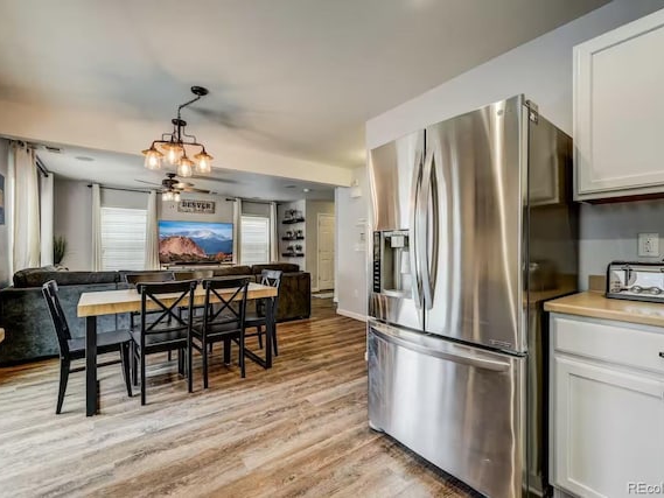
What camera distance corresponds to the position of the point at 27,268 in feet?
12.4

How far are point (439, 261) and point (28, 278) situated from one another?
4003 mm

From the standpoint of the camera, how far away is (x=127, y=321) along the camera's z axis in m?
3.78

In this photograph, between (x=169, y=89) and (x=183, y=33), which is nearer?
(x=183, y=33)

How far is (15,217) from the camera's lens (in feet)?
12.1

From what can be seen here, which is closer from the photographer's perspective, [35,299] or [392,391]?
[392,391]

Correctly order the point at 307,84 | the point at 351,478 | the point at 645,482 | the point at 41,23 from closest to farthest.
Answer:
the point at 645,482 → the point at 351,478 → the point at 41,23 → the point at 307,84

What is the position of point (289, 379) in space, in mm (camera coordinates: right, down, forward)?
(-377, 1171, 2887)

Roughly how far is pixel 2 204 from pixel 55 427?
8.89 ft

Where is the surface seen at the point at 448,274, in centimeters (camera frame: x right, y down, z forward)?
(58, 13, 161)

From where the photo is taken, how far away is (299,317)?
5.17 metres

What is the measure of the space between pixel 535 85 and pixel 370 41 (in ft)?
3.79

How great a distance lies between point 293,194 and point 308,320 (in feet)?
11.1

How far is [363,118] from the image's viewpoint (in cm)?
347

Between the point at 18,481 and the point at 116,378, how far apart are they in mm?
1323

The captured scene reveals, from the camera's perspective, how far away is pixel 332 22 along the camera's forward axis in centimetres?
200

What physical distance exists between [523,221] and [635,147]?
25.6 inches

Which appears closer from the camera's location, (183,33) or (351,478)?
(351,478)

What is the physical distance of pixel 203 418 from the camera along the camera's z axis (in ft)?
7.35

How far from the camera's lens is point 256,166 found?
4592mm

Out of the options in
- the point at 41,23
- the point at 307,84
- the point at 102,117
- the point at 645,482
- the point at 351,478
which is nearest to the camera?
the point at 645,482

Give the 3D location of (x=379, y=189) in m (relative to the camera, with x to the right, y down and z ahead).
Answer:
(0.30, -0.37, 2.00)

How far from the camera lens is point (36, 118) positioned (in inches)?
125
